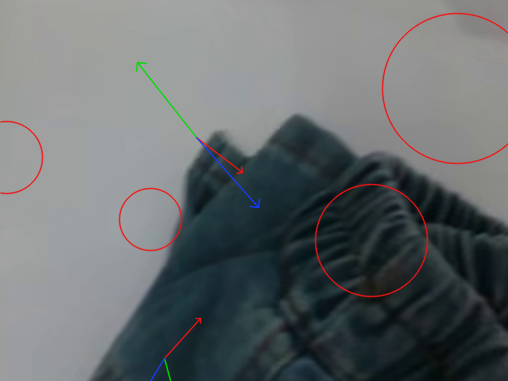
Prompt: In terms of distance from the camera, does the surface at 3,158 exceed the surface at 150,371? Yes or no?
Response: Yes

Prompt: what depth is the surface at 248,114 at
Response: 30.5 centimeters

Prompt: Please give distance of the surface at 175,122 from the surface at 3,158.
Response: 7.0 centimeters

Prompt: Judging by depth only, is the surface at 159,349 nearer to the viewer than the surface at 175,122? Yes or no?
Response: Yes

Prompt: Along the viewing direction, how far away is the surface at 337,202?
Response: 25.4 centimeters

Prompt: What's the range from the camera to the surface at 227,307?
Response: 23.6 centimeters

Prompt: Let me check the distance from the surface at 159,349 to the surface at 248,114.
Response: 11.5 centimeters

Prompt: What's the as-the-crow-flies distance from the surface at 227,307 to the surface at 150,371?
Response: 3.1 centimeters

